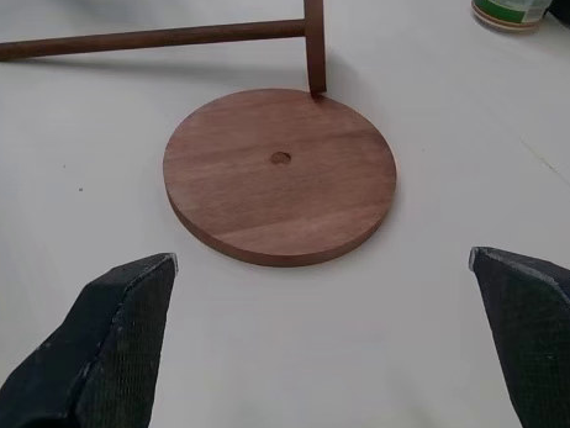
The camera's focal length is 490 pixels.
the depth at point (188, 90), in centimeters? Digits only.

32.4

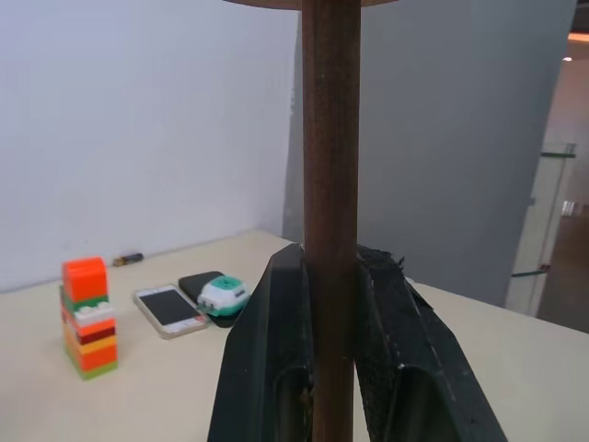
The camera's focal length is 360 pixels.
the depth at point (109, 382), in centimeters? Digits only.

34.4

